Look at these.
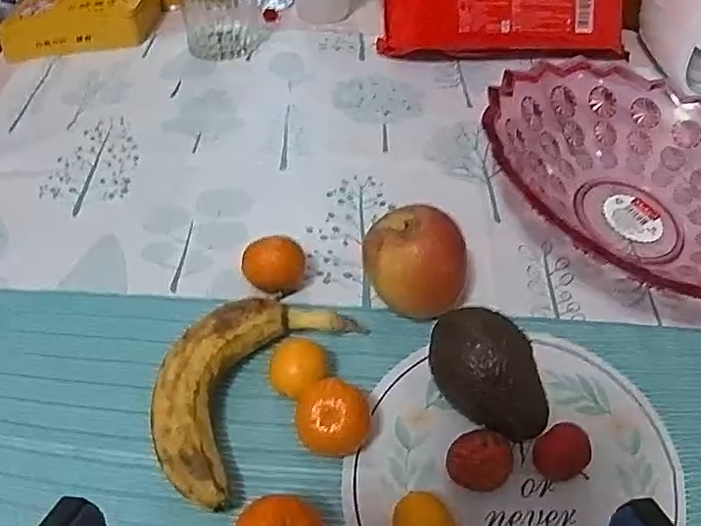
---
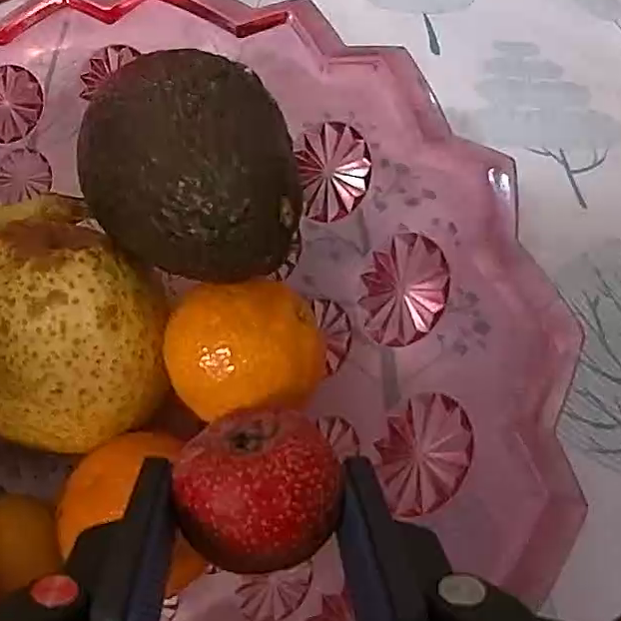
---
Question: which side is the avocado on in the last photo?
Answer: left

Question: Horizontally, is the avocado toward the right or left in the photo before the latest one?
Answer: right

